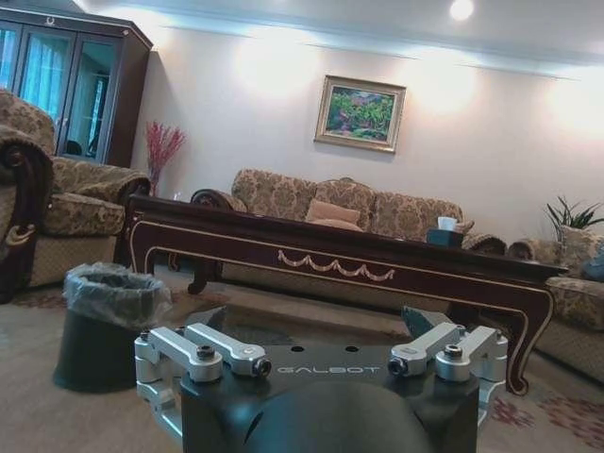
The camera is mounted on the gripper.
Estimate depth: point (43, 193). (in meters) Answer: 1.54m
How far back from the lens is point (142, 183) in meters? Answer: 2.27m
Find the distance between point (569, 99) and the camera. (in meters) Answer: 3.47m
